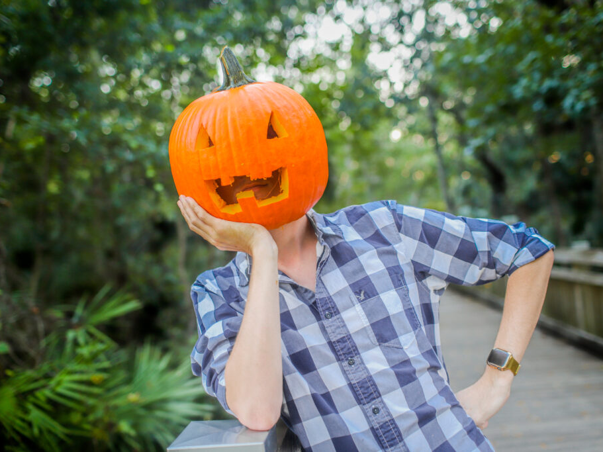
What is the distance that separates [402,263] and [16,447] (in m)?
2.54

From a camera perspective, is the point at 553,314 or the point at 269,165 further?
the point at 553,314

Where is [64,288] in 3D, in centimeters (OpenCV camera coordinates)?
(-360, 96, 662)

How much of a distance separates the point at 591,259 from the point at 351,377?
17.0 ft

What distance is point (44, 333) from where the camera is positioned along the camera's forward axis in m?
3.54

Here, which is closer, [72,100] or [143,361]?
[143,361]

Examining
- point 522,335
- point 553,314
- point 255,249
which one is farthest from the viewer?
point 553,314

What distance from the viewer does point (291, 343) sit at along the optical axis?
132 centimetres

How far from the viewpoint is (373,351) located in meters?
1.32

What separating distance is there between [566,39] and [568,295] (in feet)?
10.8

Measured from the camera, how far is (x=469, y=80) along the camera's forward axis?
789 centimetres

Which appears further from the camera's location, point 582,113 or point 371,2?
point 371,2

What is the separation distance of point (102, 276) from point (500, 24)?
7.13 metres

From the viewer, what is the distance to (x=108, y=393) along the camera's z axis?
10.4 ft

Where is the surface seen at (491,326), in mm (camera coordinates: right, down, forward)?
(3102, 1644, 7261)

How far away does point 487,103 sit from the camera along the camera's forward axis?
7.00 meters

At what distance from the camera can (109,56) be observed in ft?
16.6

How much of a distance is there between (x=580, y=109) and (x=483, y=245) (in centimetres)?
411

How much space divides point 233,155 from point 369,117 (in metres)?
7.23

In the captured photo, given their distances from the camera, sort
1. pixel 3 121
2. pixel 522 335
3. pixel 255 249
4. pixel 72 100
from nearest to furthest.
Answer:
pixel 255 249, pixel 522 335, pixel 3 121, pixel 72 100

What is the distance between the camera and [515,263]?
1.48m

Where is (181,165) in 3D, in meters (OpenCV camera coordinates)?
(-0.36, -0.18, 1.32)

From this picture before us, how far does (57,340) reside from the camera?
3393mm
